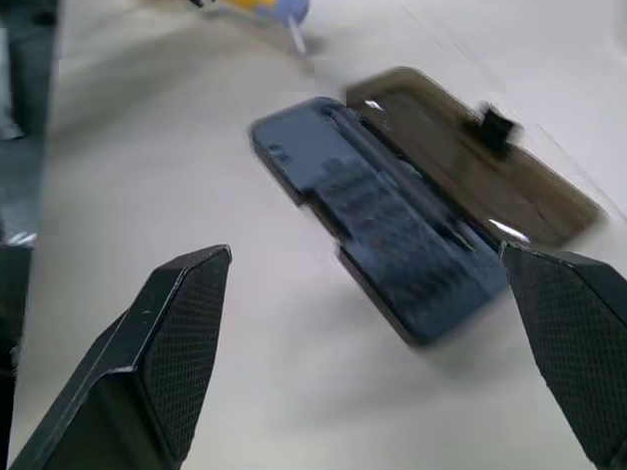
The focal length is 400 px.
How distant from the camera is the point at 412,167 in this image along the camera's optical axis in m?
0.288

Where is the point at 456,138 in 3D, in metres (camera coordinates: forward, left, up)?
(0.309, -0.112, 0.076)

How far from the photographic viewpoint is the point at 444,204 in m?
0.270

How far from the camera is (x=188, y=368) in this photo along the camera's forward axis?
7.3 cm

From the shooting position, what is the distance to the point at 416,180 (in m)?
0.280

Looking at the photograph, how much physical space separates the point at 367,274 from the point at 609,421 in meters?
0.169

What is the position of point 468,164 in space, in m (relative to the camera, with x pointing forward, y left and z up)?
(0.293, -0.115, 0.053)

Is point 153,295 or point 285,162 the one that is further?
point 285,162

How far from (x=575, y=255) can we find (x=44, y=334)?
9.88 inches

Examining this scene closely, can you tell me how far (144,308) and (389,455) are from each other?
161 mm

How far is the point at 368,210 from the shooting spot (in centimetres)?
26.3

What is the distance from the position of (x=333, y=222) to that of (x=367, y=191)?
35 mm

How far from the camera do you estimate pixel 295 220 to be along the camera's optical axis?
0.268m

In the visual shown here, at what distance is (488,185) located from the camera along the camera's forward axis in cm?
28.2

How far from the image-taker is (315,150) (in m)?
0.294

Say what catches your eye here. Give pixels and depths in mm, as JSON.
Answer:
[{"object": "case", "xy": [389, 231], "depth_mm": 254}]

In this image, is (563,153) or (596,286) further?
(563,153)

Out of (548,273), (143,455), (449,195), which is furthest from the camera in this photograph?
(449,195)
